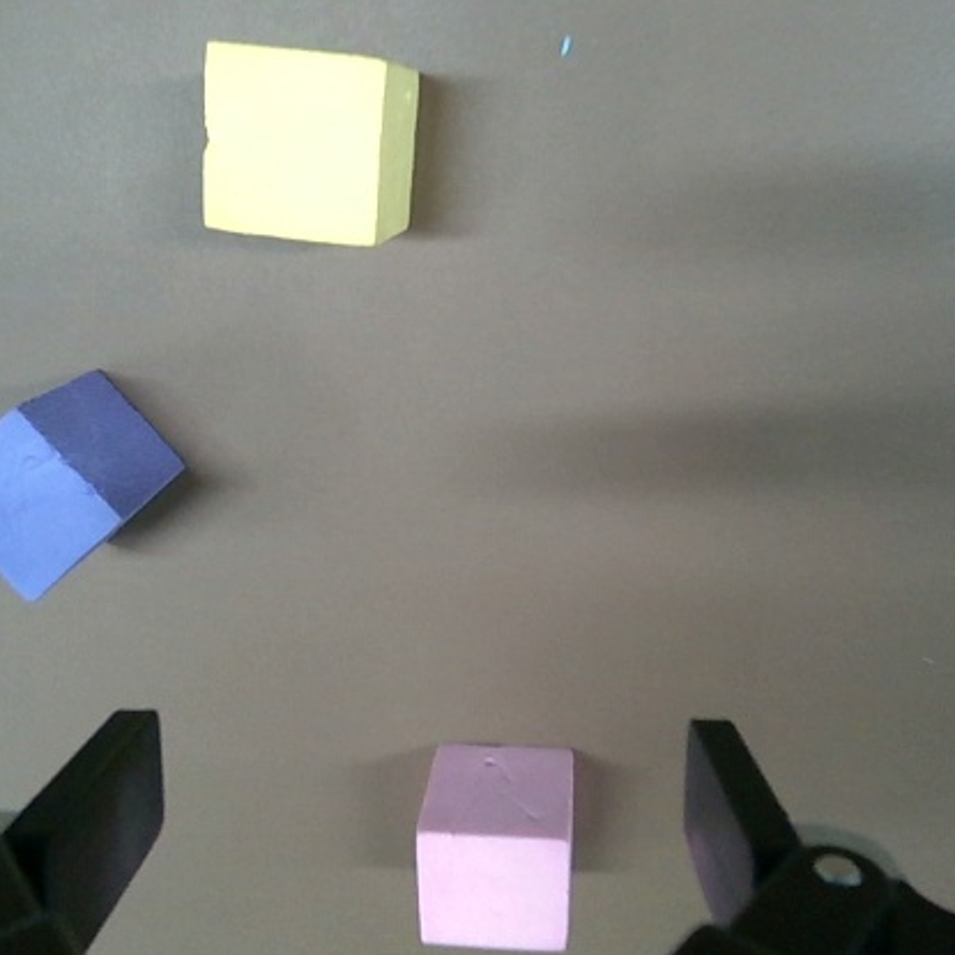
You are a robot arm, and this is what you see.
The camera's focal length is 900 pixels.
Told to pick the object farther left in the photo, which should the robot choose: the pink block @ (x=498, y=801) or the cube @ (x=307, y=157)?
the cube
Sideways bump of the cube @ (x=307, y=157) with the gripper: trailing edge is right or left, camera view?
right
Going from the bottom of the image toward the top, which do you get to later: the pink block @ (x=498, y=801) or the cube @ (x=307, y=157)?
the cube
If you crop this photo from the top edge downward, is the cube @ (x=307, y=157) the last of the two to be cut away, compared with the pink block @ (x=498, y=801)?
no
